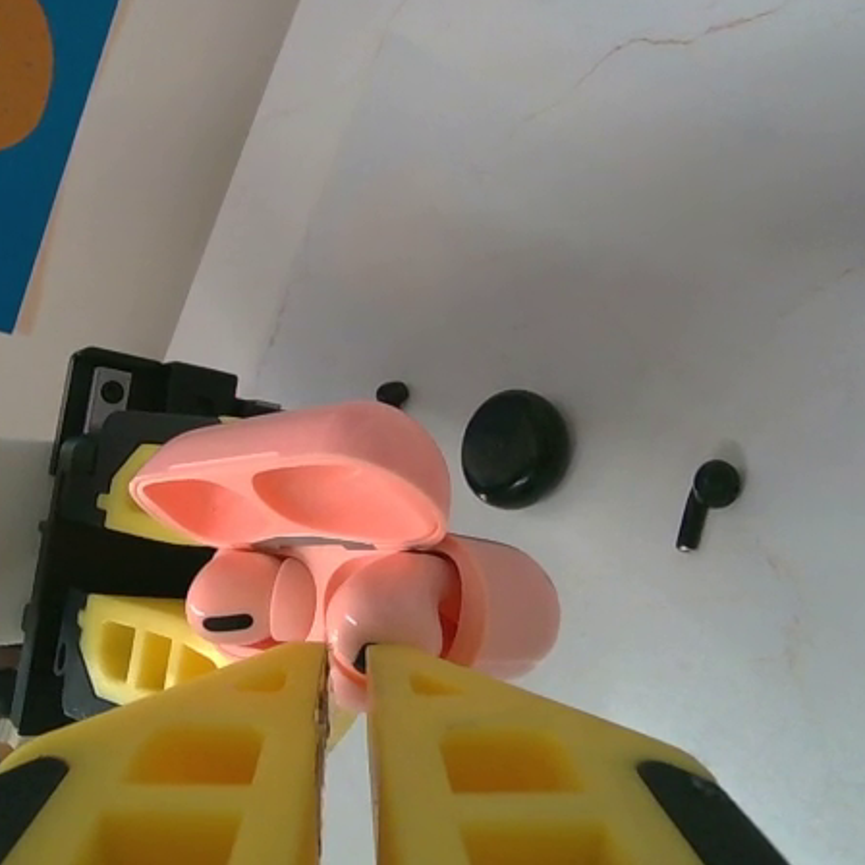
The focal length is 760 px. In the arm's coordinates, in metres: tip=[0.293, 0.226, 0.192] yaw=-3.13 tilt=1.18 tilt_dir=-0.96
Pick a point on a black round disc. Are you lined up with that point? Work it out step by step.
Black round disc: pixel (516, 443)
Going straight down, the gripper lands at: (372, 678)
Error right in the picture: about -0.107 m (as if seen from straight overhead; perspective puts the point's pixel right of the landing spot)
Error up in the picture: about 0.099 m
Picture right, in the arm's axes = (cos(yaw), sin(yaw)) = (cos(-3.13), sin(-3.13)) = (-1.000, -0.012)
Picture up, in the arm's axes = (-sin(yaw), cos(yaw)) = (0.012, -1.000)
Move = error right * picture right + error up * picture up = -0.107 * (-1.000, -0.012) + 0.099 * (0.012, -1.000) = (0.108, -0.098) m
Target = tip + move = (0.293, 0.226) + (0.108, -0.098) = (0.401, 0.128) m
Length of the move = sqrt(0.108^2 + (-0.098)^2) = 0.146 m
Lined up (within 0.02 m)? 0.146 >= 0.02, so no
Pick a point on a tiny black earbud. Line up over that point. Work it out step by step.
Tiny black earbud: pixel (717, 481)
Going straight down, the gripper lands at: (372, 678)
Error right in the picture: about -0.036 m (as if seen from straight overhead; perspective puts the point's pixel right of the landing spot)
Error up in the picture: about 0.067 m
Picture right, in the arm's axes = (cos(yaw), sin(yaw)) = (cos(-3.13), sin(-3.13)) = (-1.000, -0.012)
Picture up, in the arm's axes = (-sin(yaw), cos(yaw)) = (0.012, -1.000)
Move = error right * picture right + error up * picture up = -0.036 * (-1.000, -0.012) + 0.067 * (0.012, -1.000) = (0.037, -0.067) m
Target = tip + move = (0.293, 0.226) + (0.037, -0.067) = (0.330, 0.159) m
Length of the move = sqrt(0.037^2 + (-0.067)^2) = 0.077 m
Already lined up (within 0.02 m)? 0.077 >= 0.02, so no
